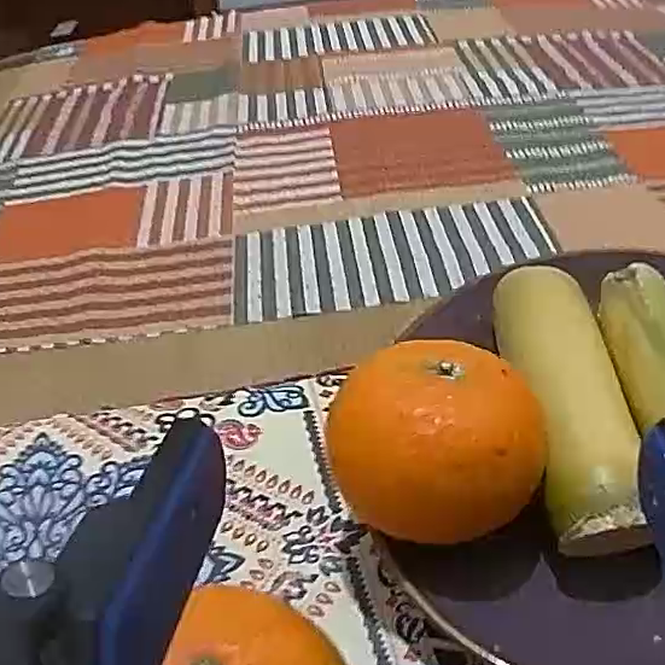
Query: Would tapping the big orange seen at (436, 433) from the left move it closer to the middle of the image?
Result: No
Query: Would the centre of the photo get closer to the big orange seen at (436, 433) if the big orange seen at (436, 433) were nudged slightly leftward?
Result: Yes
